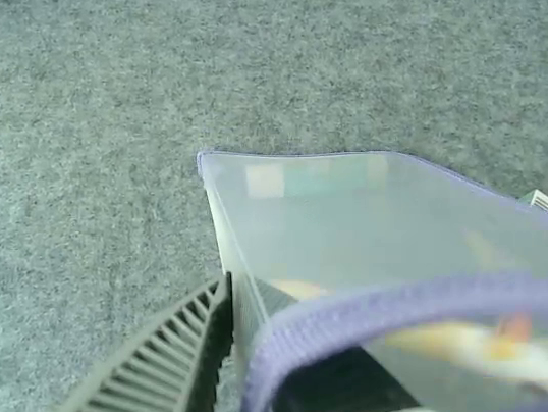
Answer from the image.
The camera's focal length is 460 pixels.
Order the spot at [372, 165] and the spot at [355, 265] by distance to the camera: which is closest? the spot at [355, 265]
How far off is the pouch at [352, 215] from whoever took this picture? 25.7 cm
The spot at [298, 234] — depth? 24.3 cm
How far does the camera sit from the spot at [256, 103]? 31.4 cm
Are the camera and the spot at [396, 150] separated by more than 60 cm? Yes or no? no
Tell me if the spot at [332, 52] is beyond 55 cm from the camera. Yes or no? no
